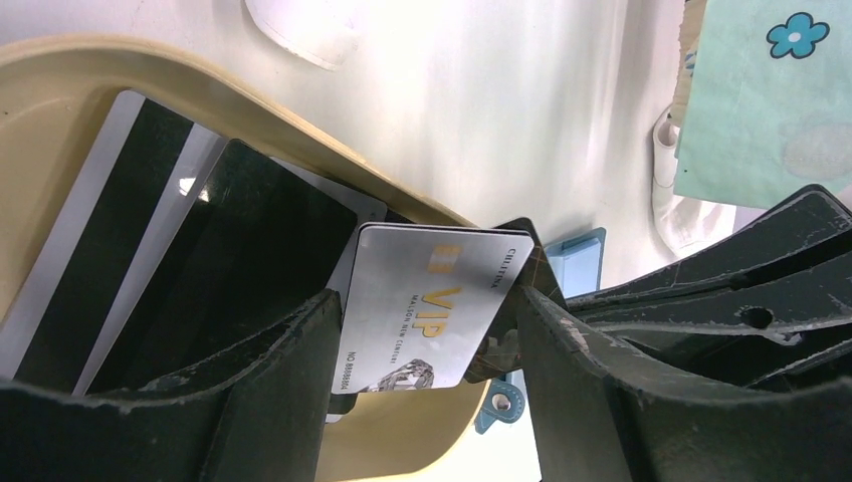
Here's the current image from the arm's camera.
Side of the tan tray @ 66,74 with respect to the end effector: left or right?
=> left
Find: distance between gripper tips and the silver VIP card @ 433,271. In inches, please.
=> ~0.6 inches
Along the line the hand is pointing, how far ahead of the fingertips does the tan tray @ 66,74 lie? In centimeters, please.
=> ~1.5 centimeters
